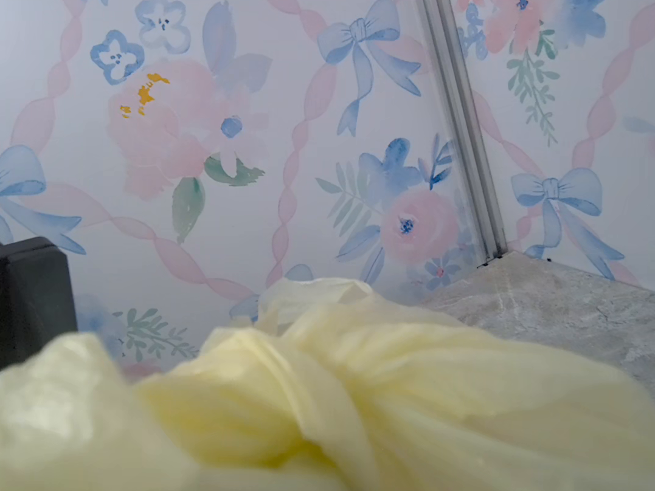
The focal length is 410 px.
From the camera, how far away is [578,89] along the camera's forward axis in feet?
1.68

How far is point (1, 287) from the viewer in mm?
146

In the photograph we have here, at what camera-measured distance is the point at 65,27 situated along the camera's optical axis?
45.7 cm

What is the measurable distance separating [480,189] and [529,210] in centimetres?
8.2

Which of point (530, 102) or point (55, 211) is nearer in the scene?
point (55, 211)

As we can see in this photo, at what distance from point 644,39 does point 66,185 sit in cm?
67.3

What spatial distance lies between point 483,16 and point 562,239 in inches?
12.54

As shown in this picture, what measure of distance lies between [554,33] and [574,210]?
0.22 meters

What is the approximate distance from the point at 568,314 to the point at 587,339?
51 mm

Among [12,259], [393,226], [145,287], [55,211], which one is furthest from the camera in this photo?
[393,226]

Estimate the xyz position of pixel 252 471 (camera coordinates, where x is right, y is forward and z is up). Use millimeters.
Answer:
(-15, 78, -39)

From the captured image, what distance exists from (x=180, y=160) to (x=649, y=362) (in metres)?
0.56

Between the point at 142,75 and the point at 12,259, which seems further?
the point at 142,75

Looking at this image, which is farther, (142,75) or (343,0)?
(343,0)

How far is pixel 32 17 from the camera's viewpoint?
1.452ft

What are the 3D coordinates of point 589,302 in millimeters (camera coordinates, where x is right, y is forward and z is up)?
(308, 524, -61)

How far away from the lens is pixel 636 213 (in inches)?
20.16

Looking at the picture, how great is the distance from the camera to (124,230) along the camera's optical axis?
0.54m

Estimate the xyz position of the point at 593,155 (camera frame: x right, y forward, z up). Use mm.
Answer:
(325, 530, 106)

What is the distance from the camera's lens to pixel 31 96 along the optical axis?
0.46 m

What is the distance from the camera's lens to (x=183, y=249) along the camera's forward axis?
57.2 centimetres

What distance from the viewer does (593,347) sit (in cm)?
46.0

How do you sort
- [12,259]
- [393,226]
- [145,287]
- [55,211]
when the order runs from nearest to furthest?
[12,259] → [55,211] → [145,287] → [393,226]
